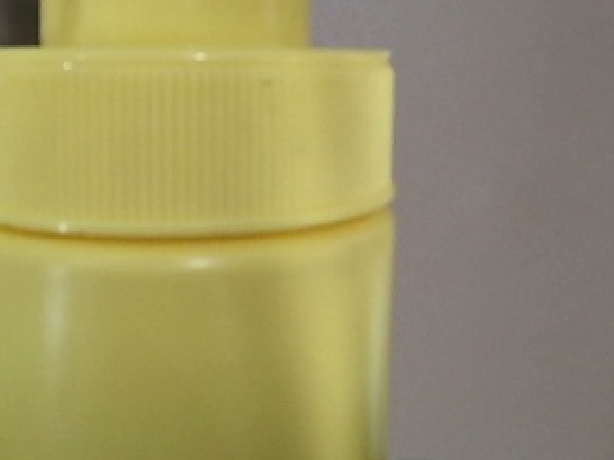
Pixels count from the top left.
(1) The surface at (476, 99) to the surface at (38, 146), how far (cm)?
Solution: 34.8 centimetres.
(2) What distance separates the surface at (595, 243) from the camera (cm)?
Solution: 44.6 centimetres.
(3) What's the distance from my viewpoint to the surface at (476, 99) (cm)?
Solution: 39.4 centimetres.
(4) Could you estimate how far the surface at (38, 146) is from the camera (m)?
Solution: 0.071 metres.
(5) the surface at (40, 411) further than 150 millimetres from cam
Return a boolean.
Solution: False
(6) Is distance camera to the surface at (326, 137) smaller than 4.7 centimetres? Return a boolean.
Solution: False
